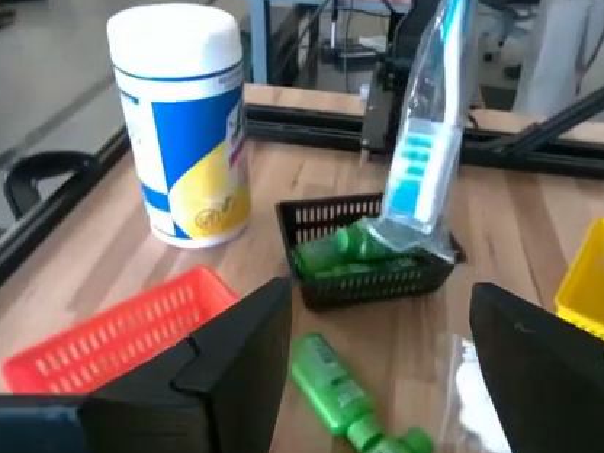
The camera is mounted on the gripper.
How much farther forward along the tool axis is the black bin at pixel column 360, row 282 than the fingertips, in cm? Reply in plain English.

About 26.7 centimetres, forward only.

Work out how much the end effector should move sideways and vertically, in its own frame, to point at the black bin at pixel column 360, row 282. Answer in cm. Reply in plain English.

Go 0.5 centimetres to the right and 12.7 centimetres down.

